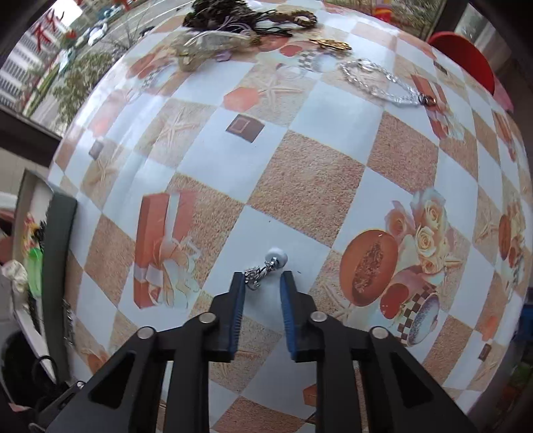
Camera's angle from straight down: 11 degrees
